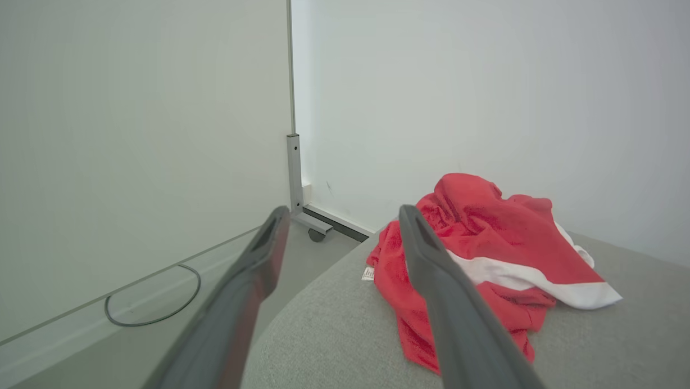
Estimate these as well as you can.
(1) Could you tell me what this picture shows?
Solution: Two gripper fingers reach toward a crumpled red and white piece of fabric on a grey surface, with pale walls or panels and a metal stand on a caster behind.
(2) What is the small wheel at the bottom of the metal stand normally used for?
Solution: It lets the stand be rolled across the floor.
(3) Find the depth of pixel x=231, y=109. Measure in cm. Digits only.
Solution: 76.8
(4) How far back from the lens is the pale panel at x=122, y=133 in cm? Digits only.
Solution: 57.6
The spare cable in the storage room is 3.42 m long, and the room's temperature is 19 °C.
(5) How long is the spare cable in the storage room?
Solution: The spare cable is 3.42 m long.
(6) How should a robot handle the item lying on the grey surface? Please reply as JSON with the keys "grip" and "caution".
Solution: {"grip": "pinch a raised fold of the fabric between the fingers", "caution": "lift slowly so the loose cloth does not snag or drag"}
(7) how far pixel x=145, y=261 from the pale panel at x=122, y=133
Measure in cm. Digits only.
Solution: 32.2
(8) Tell me how far into the scene pixel x=389, y=9 sits, measured from the camera. Measure in cm. Digits only.
Solution: 74.8
